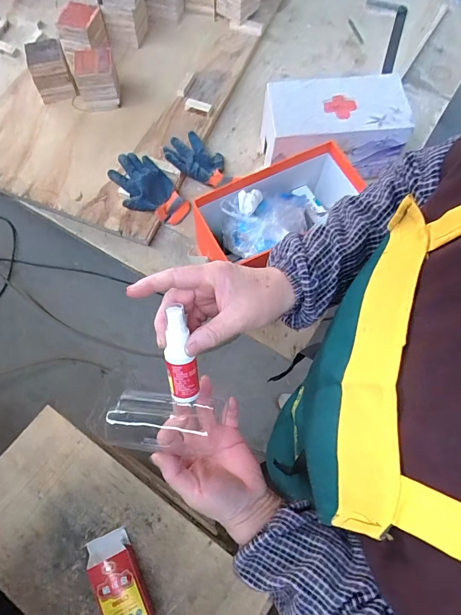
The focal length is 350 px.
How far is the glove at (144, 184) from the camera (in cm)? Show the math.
Endpoints: (118, 156), (184, 219)
Actual size ≈ 20.1 cm
Size in the image = sqrt((184 - 118)^2 + (219 - 156)^2) = 91 px
Distance = focal length * actual size / size in the image = 350 * 20.1 / 91 = 77.3 cm
